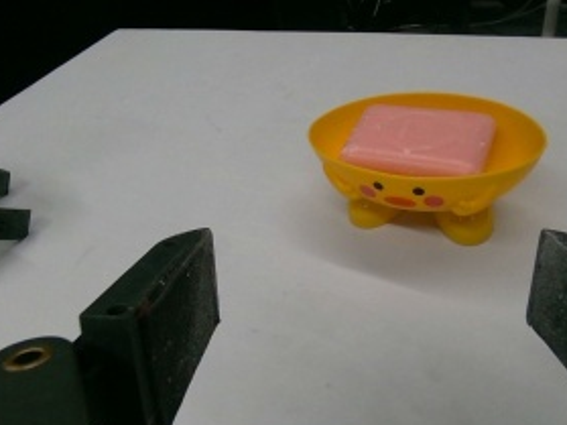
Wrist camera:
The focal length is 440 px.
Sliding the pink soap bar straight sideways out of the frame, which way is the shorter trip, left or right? Right.
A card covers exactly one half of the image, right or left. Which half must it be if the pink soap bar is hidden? Right.
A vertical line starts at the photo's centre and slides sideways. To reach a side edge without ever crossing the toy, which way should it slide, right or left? Left.
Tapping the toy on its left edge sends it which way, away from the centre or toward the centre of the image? Away from the centre.
